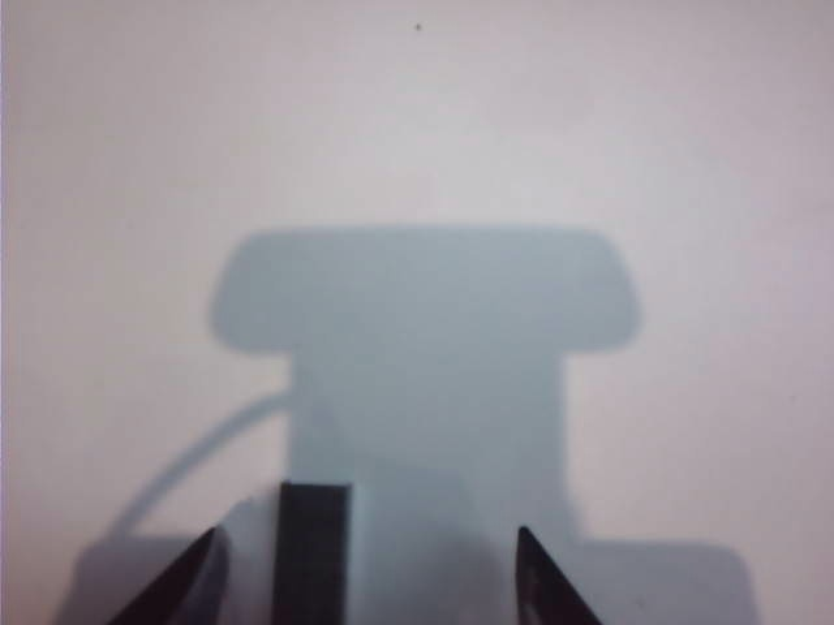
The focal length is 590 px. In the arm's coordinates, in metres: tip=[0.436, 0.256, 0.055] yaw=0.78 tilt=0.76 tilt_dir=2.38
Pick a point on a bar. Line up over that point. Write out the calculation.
Bar: at (312, 554)
Where the gripper would land: (377, 529)
Gap right in the image: about -0.011 m
Gap up in the image: about -0.004 m
Image right, in the arm's axes = (cos(yaw), sin(yaw)) = (cos(0.78), sin(0.78)) = (0.711, 0.703)
Image up, in the arm's axes = (-sin(yaw), cos(yaw)) = (-0.703, 0.711)
Move = gap right * image right + gap up * image up = -0.011 * (0.711, 0.703) + (-0.004) * (-0.703, 0.711) = (-0.005, -0.011) m
Goal = tip + move = (0.436, 0.256) + (-0.005, -0.011) = (0.431, 0.245) m
Length of the move = sqrt((-0.005)^2 + (-0.011)^2) = 0.012 m
Lined up to begin with (within 0.02 m)? 0.012 < 0.02, so yes
